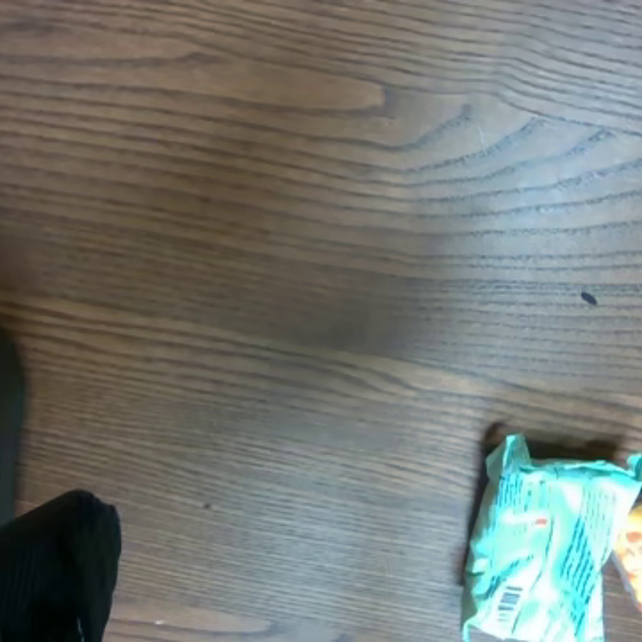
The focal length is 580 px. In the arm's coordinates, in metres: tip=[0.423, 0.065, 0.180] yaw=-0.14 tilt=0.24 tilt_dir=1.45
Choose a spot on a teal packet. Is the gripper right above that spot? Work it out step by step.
Teal packet: at (557, 502)
Going straight down, the gripper lands at: (387, 312)
Gap right in the image ≈ 0.079 m
Gap up in the image ≈ -0.084 m
Image right, in the arm's axes = (cos(yaw), sin(yaw)) = (cos(-0.14), sin(-0.14)) = (0.990, -0.140)
Image up, in the arm's axes = (-sin(yaw), cos(yaw)) = (0.140, 0.990)
Move = gap right × image right + gap up × image up = 0.079 × (0.990, -0.140) + (-0.084) × (0.140, 0.990) = (0.066, -0.094) m
Target = tip + move = (0.423, 0.065) + (0.066, -0.094) = (0.489, -0.029) m
Length of the move = √(0.066² + (-0.094)²) = 0.115 m
Lined up (within 0.02 m)? 0.115 ≥ 0.02, so no
